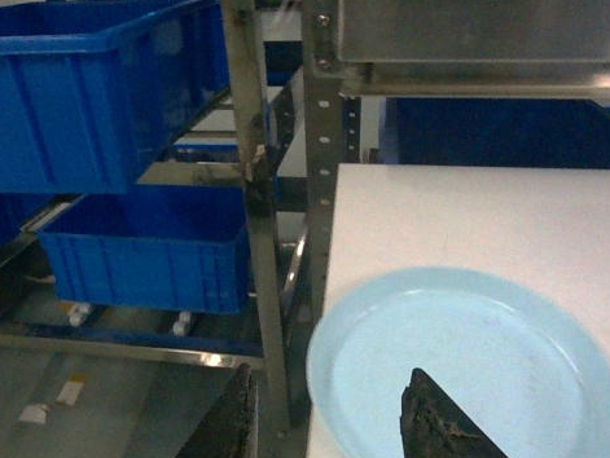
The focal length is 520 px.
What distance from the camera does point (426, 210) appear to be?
1.626 feet

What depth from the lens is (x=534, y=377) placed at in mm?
335

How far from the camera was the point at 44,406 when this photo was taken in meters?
1.223

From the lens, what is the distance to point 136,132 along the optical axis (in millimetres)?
617

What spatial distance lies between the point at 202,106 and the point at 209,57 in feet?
0.308

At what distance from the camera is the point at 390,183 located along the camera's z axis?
0.536 meters

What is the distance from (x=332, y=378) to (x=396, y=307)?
80 mm

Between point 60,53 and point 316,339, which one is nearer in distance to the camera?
point 316,339

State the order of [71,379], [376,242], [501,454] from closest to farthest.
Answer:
[501,454]
[376,242]
[71,379]

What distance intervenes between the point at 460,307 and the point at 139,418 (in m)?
1.026

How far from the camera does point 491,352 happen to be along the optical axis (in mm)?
352

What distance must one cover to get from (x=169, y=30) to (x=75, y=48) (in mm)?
223

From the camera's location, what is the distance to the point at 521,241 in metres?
0.455

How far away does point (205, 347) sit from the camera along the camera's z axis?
1.007m

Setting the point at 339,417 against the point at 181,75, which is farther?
the point at 181,75

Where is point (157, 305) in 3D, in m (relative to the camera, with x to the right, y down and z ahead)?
(-0.314, 0.165, 1.084)

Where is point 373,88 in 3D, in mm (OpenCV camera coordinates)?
(67, -137, 525)
